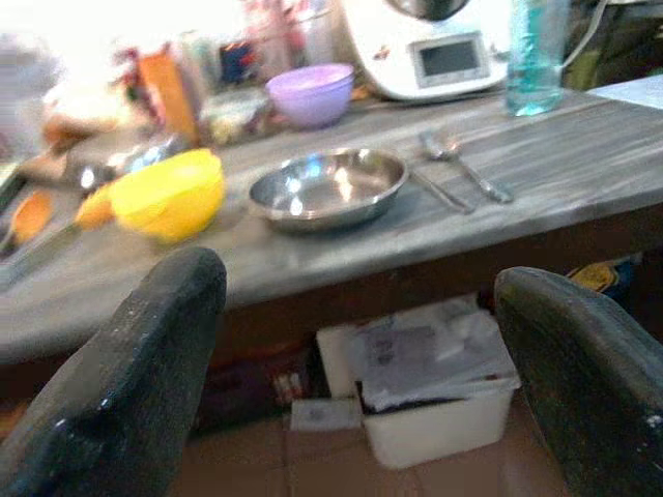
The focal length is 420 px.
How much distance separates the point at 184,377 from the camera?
0.075 metres

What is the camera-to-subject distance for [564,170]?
40.4 cm

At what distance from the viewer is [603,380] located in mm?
63

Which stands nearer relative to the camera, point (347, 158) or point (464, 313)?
point (347, 158)

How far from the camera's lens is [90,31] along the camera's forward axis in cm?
83.5

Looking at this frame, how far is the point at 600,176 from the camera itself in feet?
1.248

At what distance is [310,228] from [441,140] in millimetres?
252

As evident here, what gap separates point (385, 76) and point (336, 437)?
80.1 centimetres

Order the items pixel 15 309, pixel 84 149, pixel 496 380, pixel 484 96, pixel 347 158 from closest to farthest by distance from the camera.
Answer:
1. pixel 15 309
2. pixel 347 158
3. pixel 84 149
4. pixel 484 96
5. pixel 496 380

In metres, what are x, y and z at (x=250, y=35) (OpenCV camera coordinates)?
(-0.147, -0.369, 0.740)

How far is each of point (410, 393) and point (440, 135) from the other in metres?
0.478

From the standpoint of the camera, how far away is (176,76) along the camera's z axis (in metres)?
0.647

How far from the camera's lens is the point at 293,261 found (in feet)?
1.141

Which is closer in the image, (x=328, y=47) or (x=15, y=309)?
(x=15, y=309)

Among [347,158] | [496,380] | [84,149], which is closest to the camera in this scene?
[347,158]

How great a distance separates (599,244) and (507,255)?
8.6 centimetres

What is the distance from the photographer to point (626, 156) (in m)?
0.406

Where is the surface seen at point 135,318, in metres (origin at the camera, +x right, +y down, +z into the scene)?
(-0.032, 0.012, 0.068)

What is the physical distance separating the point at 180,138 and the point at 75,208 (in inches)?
7.01

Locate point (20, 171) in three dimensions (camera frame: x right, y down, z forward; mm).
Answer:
(-507, -117, 674)

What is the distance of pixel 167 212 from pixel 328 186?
16.3 centimetres

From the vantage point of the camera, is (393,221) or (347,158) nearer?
(393,221)

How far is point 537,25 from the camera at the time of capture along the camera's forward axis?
52.0 centimetres
